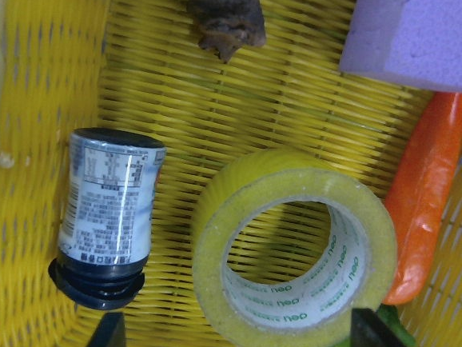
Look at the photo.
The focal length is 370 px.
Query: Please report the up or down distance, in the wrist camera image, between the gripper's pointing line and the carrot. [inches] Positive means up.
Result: +1.8
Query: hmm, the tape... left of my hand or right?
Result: right
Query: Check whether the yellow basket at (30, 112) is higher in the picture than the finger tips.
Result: yes
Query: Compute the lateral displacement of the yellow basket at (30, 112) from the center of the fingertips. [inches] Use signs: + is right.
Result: -3.6
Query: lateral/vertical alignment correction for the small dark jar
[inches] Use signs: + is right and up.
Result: -2.3, +1.8
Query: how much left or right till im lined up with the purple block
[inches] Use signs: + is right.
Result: +3.1
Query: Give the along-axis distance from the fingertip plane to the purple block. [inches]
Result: 0.7
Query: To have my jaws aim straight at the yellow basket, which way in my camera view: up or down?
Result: up
